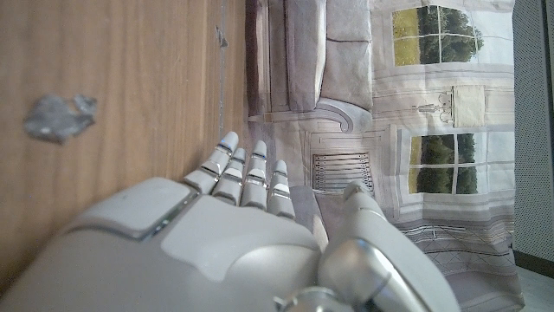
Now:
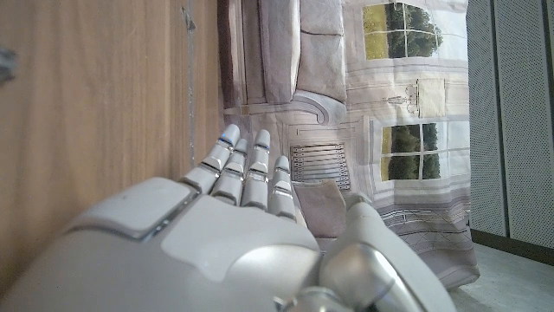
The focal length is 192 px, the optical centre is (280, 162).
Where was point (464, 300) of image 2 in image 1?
out of view
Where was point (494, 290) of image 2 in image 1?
out of view
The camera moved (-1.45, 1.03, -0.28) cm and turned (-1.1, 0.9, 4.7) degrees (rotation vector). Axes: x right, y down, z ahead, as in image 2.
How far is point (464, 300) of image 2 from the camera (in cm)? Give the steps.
Same point in image 1: out of view, so can't triangulate
Depth by eye: about 62.4 cm
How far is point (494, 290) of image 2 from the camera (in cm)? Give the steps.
Same point in image 1: out of view, so can't triangulate
Depth by eye: about 64.5 cm
